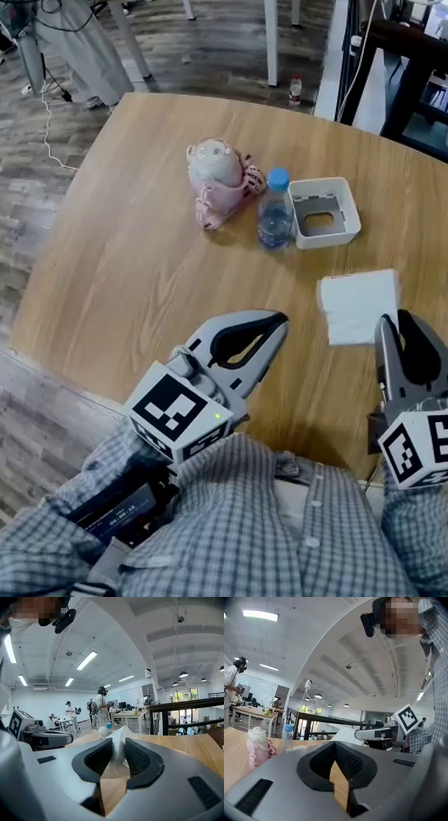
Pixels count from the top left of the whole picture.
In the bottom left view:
depth check: the spot at [139, 711] vs the spot at [123, 724], which is farther The spot at [123, 724].
How much distance separates the camera from the spot at [94, 735]? About 2.6 ft.
Camera distance of the spot at [117, 647]? About 7.7 ft.
Any idea how far the spot at [110, 675] is from the spot at [94, 735]? About 18.1 ft.
What's the camera's distance to the spot at [176, 672]? About 11.9 ft.
Find the real distance, not the image one, between the spot at [117, 647] and the spot at [169, 668]. About 13.5 ft.
For the log: distance between the spot at [123, 724] and the spot at [176, 672]? About 20.3 ft.
